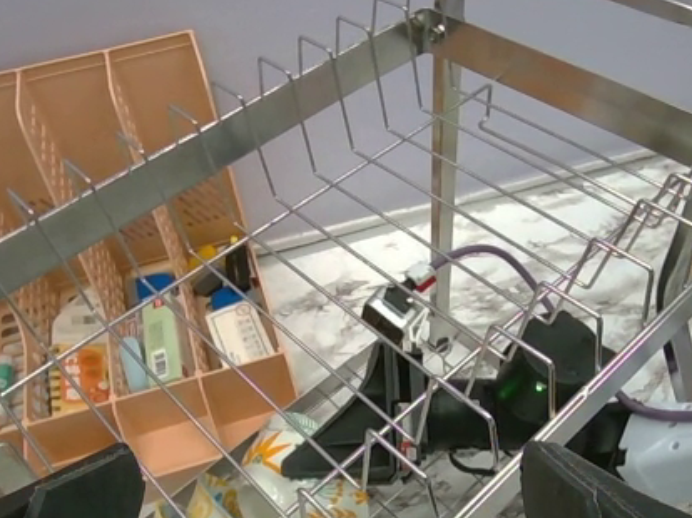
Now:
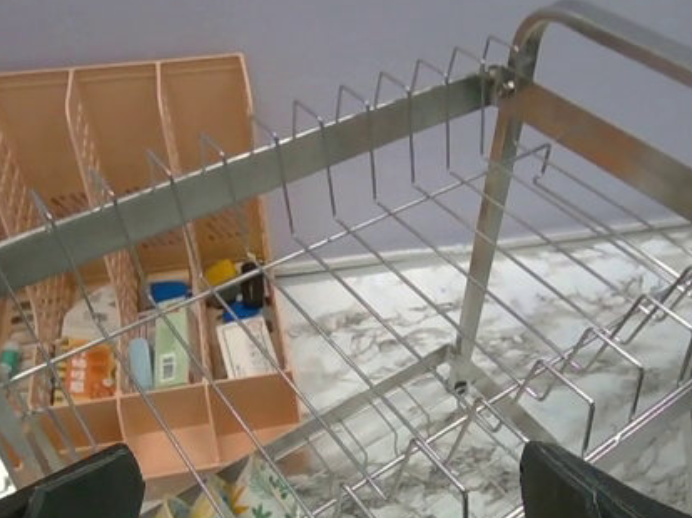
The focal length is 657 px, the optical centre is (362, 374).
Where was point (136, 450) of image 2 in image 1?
[137, 449]
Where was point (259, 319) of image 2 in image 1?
[248, 303]
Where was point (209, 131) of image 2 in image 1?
[170, 115]
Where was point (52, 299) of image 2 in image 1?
[37, 308]
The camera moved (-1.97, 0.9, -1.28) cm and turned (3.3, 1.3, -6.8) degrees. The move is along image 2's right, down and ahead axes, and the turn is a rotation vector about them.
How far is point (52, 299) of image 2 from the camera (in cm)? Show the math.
Match in image 1: (37, 308)
Lens distortion: small
Corrected for the turn = (37, 308) rotated by (-3.3, -1.3, 6.8) degrees = (28, 306)
Disparity in x = 28 - 52 = -24 px
Pixels from centre = 28 - 362 = -334 px
Depth = (focal length × move right - pixels from centre × move ahead) / disparity = (657 × (-1.97) - (-334) × (-1.28)) / (-24) = (-1294.29 - 427.52) / (-24) = -1721.81 / (-24) = 71.7 cm
